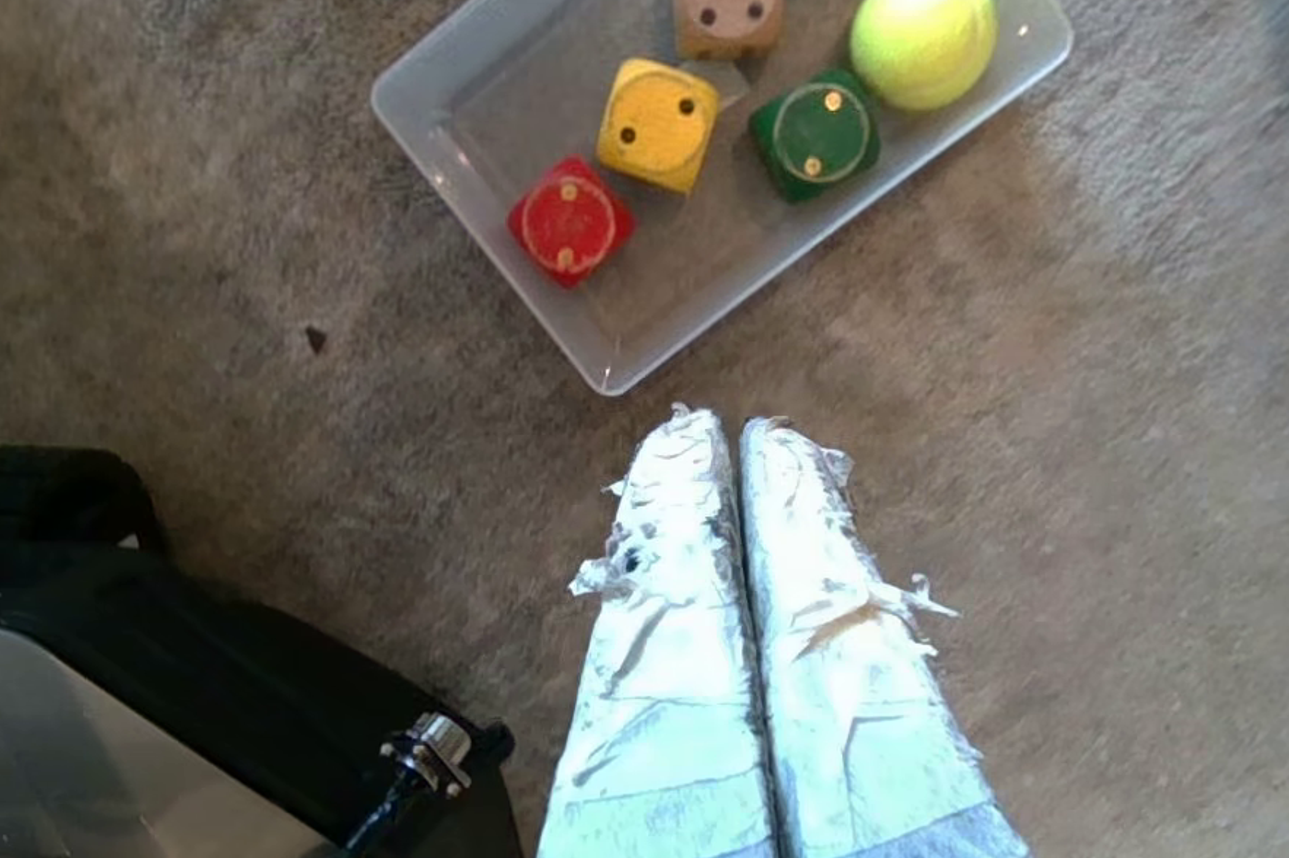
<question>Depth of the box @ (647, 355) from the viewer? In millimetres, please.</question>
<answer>471 mm</answer>
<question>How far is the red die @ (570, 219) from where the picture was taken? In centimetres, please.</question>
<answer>46 cm</answer>
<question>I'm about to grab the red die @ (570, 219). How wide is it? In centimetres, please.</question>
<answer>5 cm</answer>
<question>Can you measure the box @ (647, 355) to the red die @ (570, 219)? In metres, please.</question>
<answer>0.08 m</answer>
